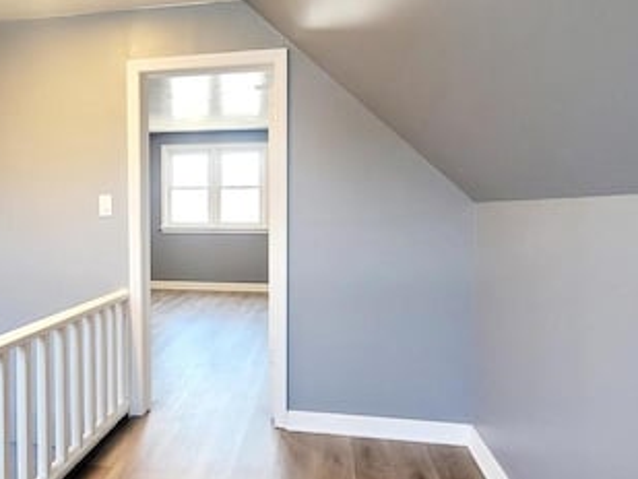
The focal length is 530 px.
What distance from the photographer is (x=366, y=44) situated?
1.68 metres

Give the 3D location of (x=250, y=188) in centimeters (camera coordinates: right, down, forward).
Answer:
(-92, -66, 687)

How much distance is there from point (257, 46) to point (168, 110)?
3.18 meters

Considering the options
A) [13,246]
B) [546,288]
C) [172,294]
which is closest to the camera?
[546,288]

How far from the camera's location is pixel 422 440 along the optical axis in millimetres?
2665

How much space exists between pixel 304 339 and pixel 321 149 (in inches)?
36.4

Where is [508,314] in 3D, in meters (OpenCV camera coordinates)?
(0.66, 0.27, 2.18)

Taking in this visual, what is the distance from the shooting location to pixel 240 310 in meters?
5.64

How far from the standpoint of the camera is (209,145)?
22.3 feet

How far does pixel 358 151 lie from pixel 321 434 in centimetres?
136

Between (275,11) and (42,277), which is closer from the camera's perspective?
(275,11)

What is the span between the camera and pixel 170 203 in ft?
22.7

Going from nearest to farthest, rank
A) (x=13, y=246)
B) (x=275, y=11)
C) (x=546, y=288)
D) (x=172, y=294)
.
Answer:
(x=546, y=288), (x=275, y=11), (x=13, y=246), (x=172, y=294)

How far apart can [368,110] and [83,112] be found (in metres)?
1.41

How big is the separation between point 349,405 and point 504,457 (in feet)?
2.34

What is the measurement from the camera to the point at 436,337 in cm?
266

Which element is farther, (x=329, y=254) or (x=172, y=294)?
(x=172, y=294)

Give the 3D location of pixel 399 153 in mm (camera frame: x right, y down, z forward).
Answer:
(341, -399, 2592)

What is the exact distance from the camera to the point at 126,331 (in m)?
2.58

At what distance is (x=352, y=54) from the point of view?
6.21ft

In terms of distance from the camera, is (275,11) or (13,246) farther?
(13,246)

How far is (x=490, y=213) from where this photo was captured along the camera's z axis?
2.39 meters

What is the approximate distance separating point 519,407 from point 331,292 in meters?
0.91
